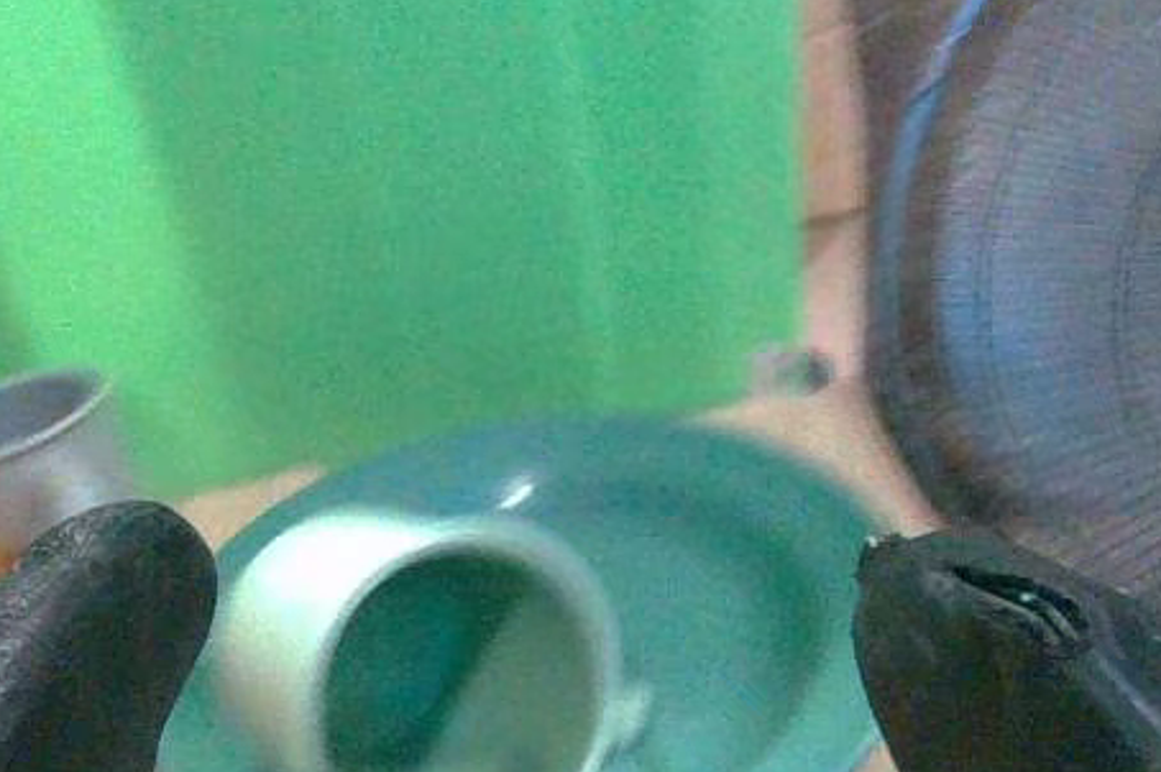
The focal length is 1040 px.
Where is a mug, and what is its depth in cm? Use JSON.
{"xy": [397, 750], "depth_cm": 28.2}
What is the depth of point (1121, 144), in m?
0.406
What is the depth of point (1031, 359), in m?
0.451
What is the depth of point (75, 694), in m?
0.071
